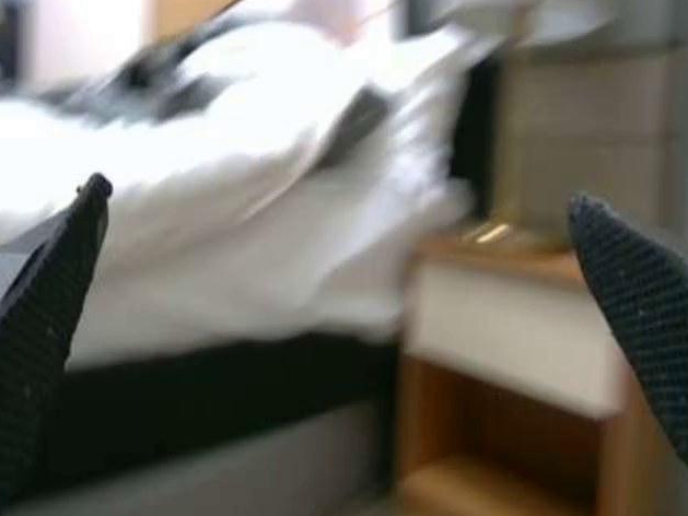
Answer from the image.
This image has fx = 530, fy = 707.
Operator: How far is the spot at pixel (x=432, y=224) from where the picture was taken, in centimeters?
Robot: The distance from the camera to the spot at pixel (x=432, y=224) is 108.6 centimetres.
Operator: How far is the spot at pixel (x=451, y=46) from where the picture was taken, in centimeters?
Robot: The distance from the camera to the spot at pixel (x=451, y=46) is 118.5 centimetres.
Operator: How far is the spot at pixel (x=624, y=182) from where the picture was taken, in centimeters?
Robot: The distance from the camera to the spot at pixel (x=624, y=182) is 107.3 centimetres.
